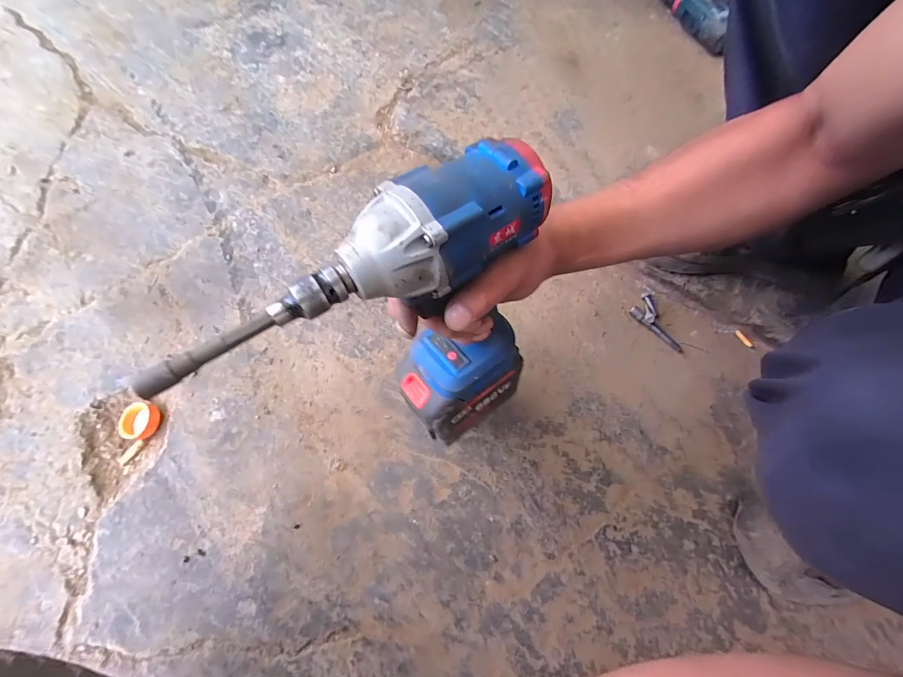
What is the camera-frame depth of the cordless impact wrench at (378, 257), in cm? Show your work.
Edge pixels: (149, 399), (468, 146)
Physical size parallel to the image plane ~ 29.9 cm
Apparent size = sqrt((468 - 149)**2 + (399 - 146)**2) = 407 px
Focal length ~ 390 px
Depth = focal length * physical size / apparent size = 390 * 29.9 / 407 = 28.7 cm
